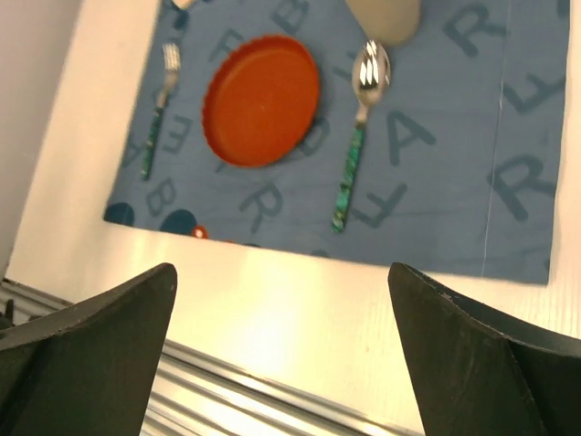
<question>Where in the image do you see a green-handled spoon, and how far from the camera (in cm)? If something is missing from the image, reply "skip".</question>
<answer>(356, 144), 39.8 cm</answer>
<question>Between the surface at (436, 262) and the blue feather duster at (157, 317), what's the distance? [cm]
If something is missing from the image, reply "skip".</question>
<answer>skip</answer>
